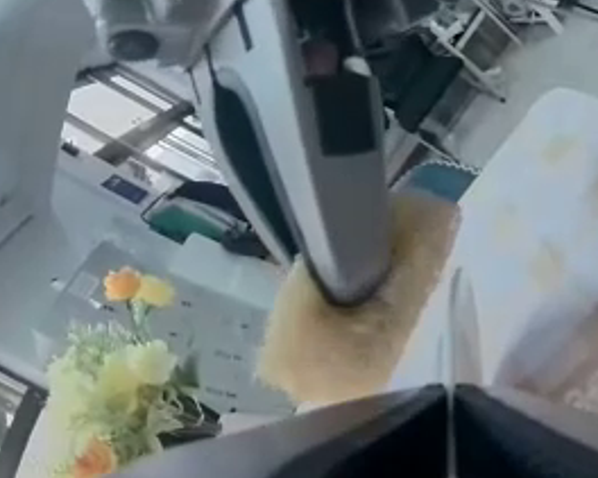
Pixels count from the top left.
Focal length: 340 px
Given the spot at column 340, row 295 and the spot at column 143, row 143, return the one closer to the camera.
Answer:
The spot at column 340, row 295.
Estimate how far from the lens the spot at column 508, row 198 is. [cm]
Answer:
24.9 centimeters.
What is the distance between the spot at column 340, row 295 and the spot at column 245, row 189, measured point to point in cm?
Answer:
6.3 centimeters.
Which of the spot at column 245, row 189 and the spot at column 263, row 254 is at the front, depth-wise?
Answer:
The spot at column 245, row 189.
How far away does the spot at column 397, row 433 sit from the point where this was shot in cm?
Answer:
6.4 centimeters.
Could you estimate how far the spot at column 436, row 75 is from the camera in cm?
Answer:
164.2 centimeters.
